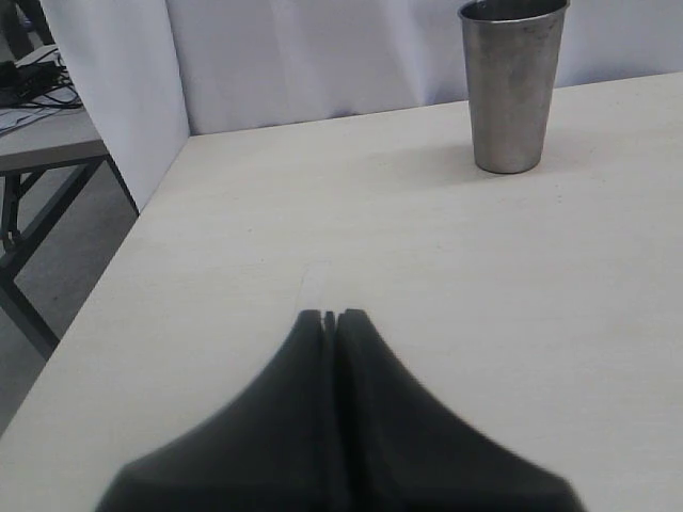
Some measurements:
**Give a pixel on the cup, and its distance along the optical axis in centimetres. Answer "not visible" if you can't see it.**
(512, 86), 44.6 centimetres

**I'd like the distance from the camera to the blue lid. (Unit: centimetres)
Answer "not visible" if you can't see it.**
not visible

